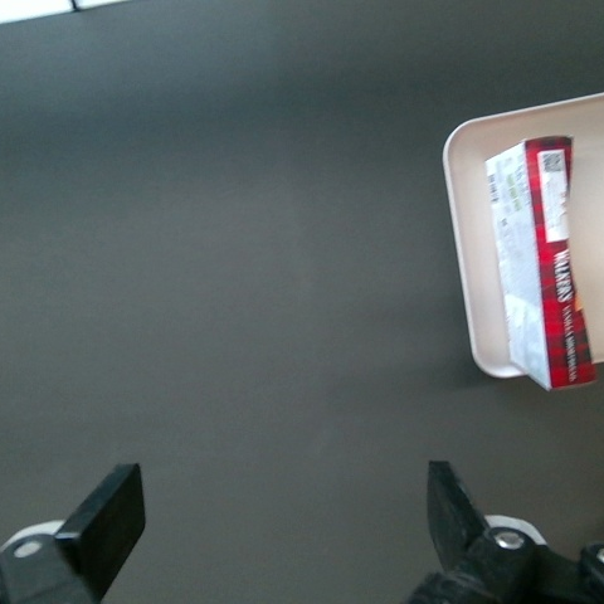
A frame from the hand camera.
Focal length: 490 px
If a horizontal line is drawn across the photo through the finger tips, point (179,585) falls below it.
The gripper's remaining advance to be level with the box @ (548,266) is 9.7 inches.
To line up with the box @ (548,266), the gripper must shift right.
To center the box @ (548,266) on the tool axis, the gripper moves 8.0 inches right and 1.9 inches up.
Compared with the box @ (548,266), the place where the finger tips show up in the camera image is lower.
